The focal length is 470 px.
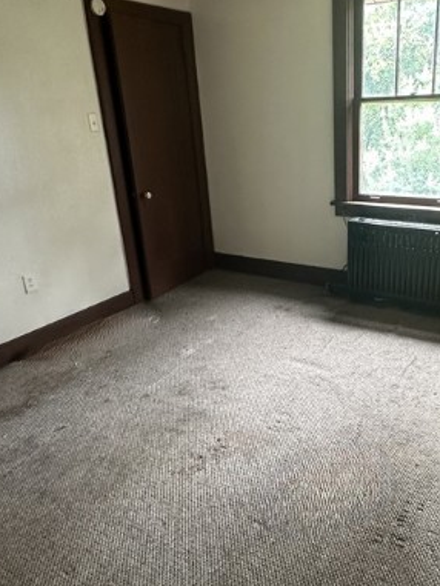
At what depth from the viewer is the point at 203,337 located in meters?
3.20

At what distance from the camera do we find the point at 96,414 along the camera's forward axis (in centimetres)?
254

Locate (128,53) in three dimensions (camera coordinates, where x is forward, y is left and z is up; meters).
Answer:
(3.49, 0.62, 1.72)

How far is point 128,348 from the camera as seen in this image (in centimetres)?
319

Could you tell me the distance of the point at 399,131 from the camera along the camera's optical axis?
315 cm

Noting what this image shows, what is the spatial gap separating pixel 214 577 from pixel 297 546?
291 mm

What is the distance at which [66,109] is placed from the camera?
325cm

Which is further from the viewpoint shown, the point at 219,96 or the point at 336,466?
the point at 219,96

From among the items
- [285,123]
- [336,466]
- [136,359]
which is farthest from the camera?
[285,123]

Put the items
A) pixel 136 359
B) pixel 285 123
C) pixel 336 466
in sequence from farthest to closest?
pixel 285 123 → pixel 136 359 → pixel 336 466

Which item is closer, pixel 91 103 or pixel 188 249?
pixel 91 103

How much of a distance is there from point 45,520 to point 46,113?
238 centimetres

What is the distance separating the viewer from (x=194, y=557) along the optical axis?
1651 millimetres

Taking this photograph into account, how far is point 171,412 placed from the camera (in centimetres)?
245

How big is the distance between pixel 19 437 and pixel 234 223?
2.51 m

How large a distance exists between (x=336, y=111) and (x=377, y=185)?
62cm

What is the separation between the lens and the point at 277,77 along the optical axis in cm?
356

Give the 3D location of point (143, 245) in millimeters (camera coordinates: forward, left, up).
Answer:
(3844, 558, 380)

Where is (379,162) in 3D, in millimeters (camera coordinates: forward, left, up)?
(3319, -1198, 975)

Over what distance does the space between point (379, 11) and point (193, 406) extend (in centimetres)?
284

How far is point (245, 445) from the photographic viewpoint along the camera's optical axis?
2146 mm

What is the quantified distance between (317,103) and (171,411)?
7.98 ft

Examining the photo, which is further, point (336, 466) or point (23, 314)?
point (23, 314)
